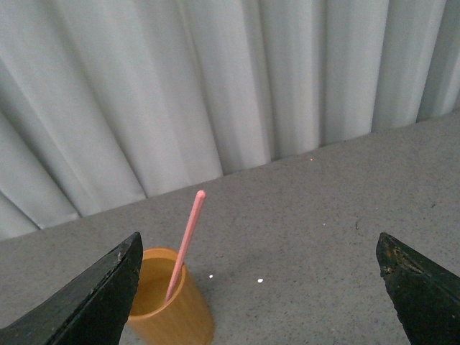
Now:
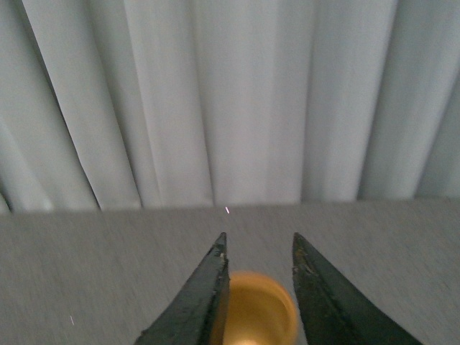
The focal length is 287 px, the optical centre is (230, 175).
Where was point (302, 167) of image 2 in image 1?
[213, 144]
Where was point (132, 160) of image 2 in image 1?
[55, 177]
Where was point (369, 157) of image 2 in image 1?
[271, 120]
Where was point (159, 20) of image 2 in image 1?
[27, 46]
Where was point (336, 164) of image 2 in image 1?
[243, 134]
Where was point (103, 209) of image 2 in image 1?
[43, 229]
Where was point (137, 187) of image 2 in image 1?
[69, 200]
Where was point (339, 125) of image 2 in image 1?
[233, 100]
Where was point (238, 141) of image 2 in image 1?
[147, 137]
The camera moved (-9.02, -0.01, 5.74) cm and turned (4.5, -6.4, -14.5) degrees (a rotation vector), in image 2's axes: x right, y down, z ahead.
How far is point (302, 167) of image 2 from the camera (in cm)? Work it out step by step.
Same point in image 1: (213, 144)
Lens distortion: small
With the camera's turn undone = (213, 144) rotated by (-4.5, 6.4, 14.5) degrees = (250, 167)
Shift in x = 250 - 302 = -52 px
Pixels from centre = 250 - 230 = 20 px
Depth = (focal length × move right - pixels from centre × move ahead) / shift = (287 × (-9.02) - 20 × 5.74) / (-52) = (-2588.74 - 114.8) / (-52) = -2703.54 / (-52) = 52.0 cm
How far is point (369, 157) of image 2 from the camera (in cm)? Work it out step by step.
Same point in image 1: (271, 120)
Lens distortion: small
With the camera's turn undone = (271, 120) rotated by (-4.5, 6.4, 14.5) degrees = (313, 158)
Shift in x = 313 - 369 = -56 px
Pixels from centre = 313 - 230 = 83 px
Depth = (focal length × move right - pixels from centre × move ahead) / shift = (287 × (-9.02) - 83 × 5.74) / (-56) = (-2588.74 - 476.42) / (-56) = -3065.16 / (-56) = 54.7 cm
